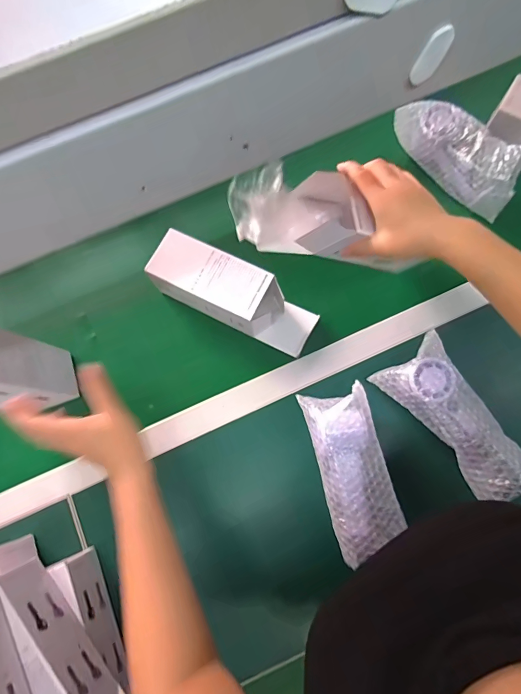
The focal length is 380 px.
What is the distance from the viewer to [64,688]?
1.101 ft

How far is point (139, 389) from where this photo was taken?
0.550 meters

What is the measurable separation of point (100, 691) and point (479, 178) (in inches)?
30.27

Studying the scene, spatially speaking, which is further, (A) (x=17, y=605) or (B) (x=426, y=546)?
(A) (x=17, y=605)

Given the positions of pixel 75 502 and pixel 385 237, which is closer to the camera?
pixel 385 237

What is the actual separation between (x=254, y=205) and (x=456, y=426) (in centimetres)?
34.0

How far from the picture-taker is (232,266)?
1.678 ft

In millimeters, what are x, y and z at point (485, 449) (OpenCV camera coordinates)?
(254, 116, 416)

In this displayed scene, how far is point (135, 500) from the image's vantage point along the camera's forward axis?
1.163 feet

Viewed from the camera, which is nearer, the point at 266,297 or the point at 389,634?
the point at 389,634

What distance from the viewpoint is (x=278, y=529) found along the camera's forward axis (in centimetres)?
53.5

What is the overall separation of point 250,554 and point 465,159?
2.096 ft

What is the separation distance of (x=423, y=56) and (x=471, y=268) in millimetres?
272

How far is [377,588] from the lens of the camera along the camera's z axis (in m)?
0.254

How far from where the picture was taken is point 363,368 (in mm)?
546

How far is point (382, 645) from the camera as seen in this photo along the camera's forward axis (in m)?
0.216

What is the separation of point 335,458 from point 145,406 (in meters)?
0.277

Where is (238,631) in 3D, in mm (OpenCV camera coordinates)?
(-28, 356, 458)

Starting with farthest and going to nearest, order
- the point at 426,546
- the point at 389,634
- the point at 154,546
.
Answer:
the point at 154,546 > the point at 426,546 > the point at 389,634

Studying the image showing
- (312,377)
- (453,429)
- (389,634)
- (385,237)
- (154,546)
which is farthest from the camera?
(312,377)

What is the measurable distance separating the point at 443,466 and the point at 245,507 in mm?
283

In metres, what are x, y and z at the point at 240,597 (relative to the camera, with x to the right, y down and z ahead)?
(-0.026, 0.330, 0.484)

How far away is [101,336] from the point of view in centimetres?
57.3
